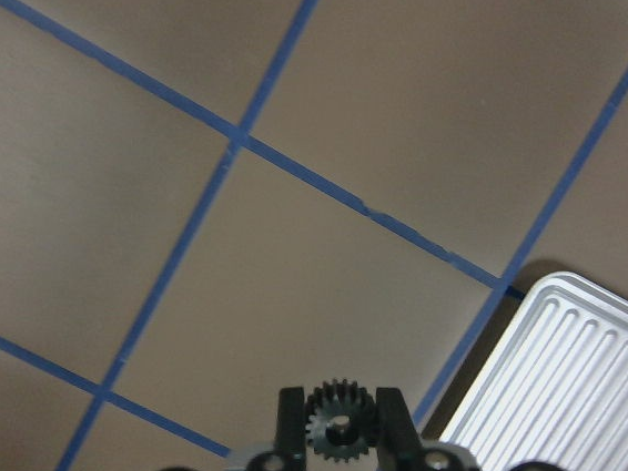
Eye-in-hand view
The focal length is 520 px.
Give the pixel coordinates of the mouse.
I don't see a mouse.
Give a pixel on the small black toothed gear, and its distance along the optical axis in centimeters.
<332, 423>, 14.0 centimeters
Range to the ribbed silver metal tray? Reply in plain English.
The depth at the ribbed silver metal tray is 44.0 centimeters.
